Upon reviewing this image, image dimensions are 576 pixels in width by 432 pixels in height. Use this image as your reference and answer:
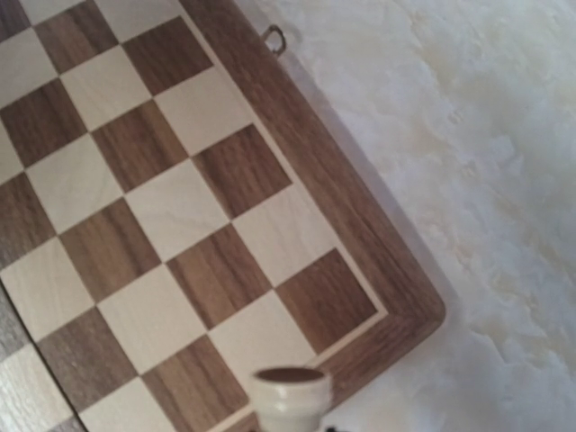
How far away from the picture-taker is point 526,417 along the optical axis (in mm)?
204

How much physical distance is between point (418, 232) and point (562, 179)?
100 mm

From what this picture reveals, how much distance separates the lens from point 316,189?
0.607ft

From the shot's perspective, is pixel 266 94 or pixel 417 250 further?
pixel 417 250

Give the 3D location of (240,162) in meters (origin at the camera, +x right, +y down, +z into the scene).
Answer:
(-0.017, -0.022, 0.182)

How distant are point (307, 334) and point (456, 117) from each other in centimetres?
14.1

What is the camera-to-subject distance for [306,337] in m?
0.17

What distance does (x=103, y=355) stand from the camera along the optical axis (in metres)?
0.16

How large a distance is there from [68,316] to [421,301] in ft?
0.45

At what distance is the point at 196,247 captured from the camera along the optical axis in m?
0.17

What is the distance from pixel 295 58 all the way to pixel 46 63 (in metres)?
0.12

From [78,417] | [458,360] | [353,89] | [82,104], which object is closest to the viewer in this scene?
[78,417]

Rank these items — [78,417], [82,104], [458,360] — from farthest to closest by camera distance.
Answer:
[458,360] > [82,104] > [78,417]

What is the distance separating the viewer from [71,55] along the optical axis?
0.18 metres

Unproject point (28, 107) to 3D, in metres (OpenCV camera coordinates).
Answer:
(-0.106, -0.045, 0.173)

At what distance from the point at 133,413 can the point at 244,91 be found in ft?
0.44

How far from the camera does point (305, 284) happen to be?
176 millimetres

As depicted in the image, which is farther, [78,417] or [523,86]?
[523,86]

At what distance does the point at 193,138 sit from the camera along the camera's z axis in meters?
0.18

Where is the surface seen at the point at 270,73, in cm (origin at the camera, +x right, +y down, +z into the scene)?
(-0.6, -6.2, 19.3)

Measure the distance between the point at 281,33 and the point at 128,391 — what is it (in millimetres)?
165

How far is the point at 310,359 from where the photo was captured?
17.0 centimetres

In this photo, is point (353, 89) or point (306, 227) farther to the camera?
point (353, 89)
